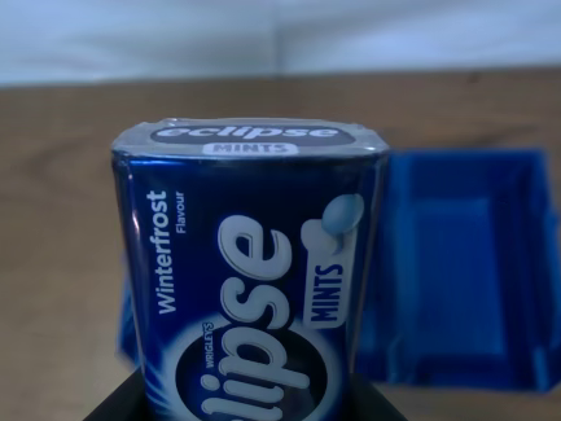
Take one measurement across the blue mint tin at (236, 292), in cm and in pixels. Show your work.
Physical size ~ 3.6 cm
Edge pixels: (132, 292), (362, 292)
Size in pixels = 362 - 132 = 230 px
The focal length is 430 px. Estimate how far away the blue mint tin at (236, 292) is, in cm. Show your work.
Depth = focal length * physical size / size in pixels = 430 * 3.6 / 230 = 6.7 cm
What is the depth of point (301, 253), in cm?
6.1
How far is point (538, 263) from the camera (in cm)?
29.2
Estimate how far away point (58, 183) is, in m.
0.430
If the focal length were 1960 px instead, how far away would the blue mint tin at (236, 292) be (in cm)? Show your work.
Depth = focal length * physical size / size in pixels = 1960 * 3.6 / 230 = 30.7 cm
